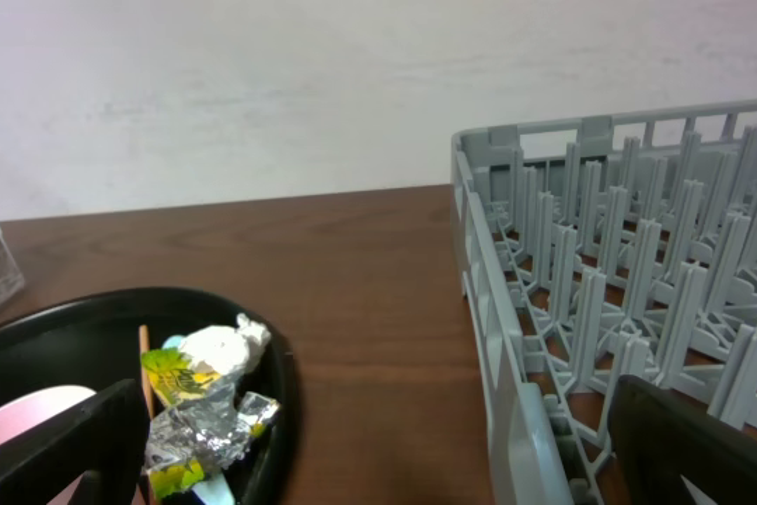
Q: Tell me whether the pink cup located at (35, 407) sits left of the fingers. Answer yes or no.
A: Yes
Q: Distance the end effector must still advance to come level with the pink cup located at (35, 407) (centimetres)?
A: 9.9cm
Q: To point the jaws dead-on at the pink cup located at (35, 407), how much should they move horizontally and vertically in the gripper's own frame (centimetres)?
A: 17.2cm to the left / 9.4cm down
